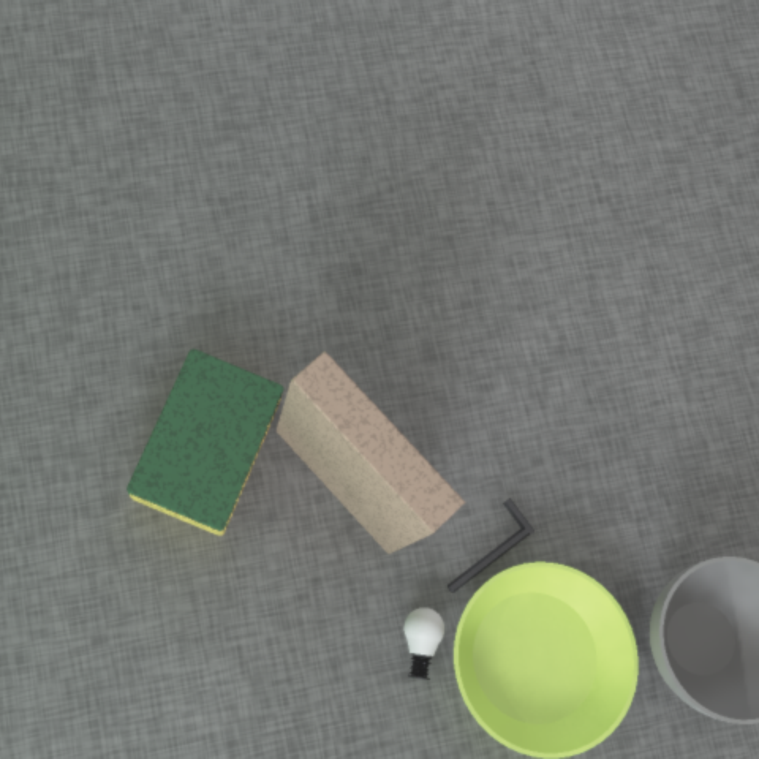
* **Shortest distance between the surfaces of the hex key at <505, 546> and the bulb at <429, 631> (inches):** 0.7 inches
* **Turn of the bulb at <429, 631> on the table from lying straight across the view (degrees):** 83 degrees
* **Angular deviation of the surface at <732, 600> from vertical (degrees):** 43 degrees
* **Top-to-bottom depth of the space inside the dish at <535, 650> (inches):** 0.9 inches
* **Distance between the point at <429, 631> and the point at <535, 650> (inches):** 2.9 inches
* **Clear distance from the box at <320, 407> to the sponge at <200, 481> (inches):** 0.2 inches
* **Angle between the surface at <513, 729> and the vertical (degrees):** 34 degrees
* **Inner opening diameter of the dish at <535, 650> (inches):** 4.2 inches
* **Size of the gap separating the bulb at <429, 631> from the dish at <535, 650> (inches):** 0.3 inches
